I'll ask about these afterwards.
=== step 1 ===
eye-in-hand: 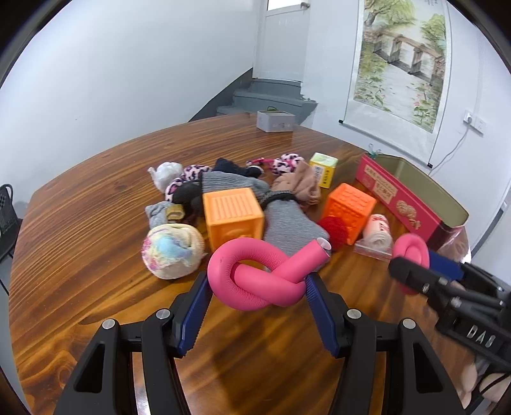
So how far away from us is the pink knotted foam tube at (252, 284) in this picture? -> 4.2 inches.
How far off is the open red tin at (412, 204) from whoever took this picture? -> 9.8 inches.
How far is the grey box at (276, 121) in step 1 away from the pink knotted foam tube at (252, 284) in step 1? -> 22.9 inches.
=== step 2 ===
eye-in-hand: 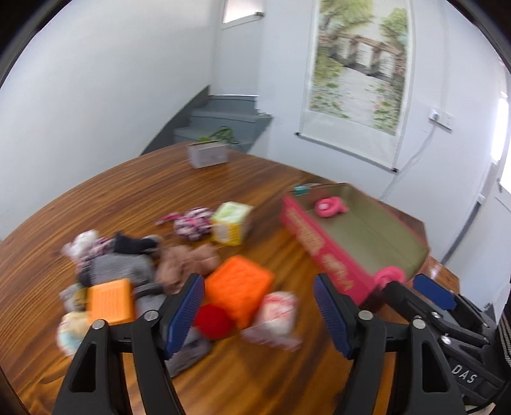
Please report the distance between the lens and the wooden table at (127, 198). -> 15.9 inches.
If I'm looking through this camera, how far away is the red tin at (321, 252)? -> 10.7 inches.
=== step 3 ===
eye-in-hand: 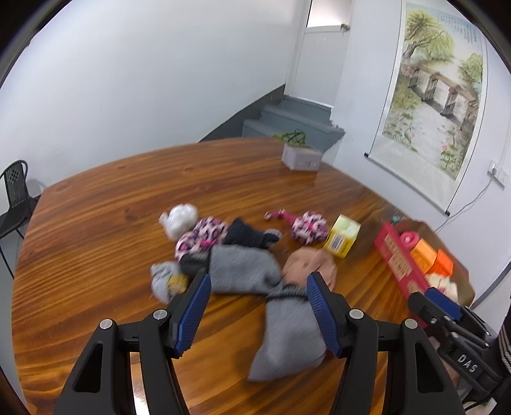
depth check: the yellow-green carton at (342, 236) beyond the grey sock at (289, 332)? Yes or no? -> Yes.
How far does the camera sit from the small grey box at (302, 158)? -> 21.9 inches.
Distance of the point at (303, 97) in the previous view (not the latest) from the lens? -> 47.2 inches.
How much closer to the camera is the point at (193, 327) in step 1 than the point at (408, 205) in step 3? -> 40.2 inches.
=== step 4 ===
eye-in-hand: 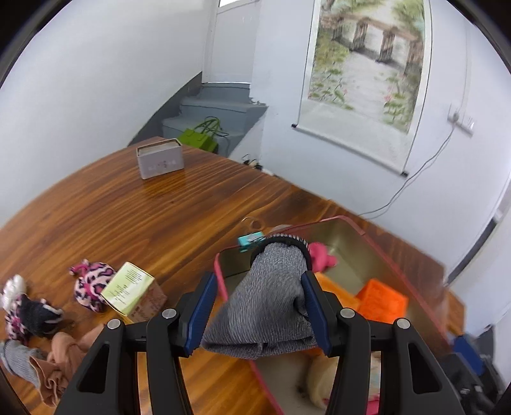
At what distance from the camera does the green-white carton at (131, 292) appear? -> 5.9 inches.
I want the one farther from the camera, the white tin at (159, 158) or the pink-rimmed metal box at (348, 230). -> The white tin.
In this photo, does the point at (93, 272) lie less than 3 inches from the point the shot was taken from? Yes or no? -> No.
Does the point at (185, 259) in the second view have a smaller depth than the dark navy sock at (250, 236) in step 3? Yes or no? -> Yes.
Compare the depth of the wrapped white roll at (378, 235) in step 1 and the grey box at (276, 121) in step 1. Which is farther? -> The grey box.
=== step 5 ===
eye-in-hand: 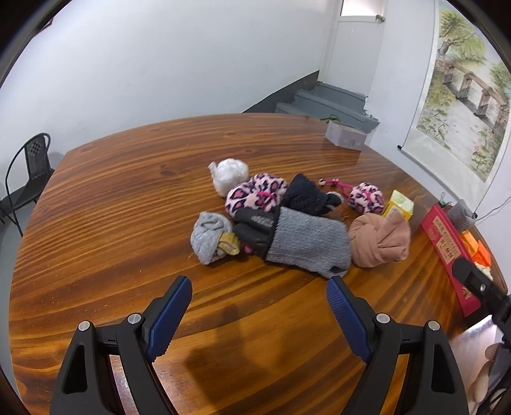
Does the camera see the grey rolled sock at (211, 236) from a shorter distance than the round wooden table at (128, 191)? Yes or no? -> Yes.
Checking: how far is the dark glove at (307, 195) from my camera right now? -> 8.8 inches.
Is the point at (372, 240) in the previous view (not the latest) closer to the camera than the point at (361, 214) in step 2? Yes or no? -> Yes.
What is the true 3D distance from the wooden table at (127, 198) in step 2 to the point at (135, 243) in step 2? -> 9.4 inches.
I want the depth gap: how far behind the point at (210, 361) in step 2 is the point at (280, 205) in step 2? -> 9.6 inches.
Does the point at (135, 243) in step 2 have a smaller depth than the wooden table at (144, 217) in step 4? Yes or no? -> Yes.
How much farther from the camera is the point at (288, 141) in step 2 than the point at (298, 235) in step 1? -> 50.8 inches.
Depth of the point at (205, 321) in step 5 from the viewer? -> 5.8 inches.
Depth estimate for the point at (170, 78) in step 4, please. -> 52.5 inches.
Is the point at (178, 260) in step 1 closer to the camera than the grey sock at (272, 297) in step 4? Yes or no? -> No.
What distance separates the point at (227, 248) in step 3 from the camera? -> 8.8 inches.
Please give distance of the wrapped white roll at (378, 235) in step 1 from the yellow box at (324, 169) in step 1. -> 6.2 inches.
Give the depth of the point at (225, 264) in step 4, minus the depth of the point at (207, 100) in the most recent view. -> -49.6 inches.
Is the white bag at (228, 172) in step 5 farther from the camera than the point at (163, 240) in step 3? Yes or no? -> No.
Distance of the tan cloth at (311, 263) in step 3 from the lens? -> 8.5 inches.
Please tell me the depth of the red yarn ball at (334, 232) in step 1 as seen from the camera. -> 8.0 inches.
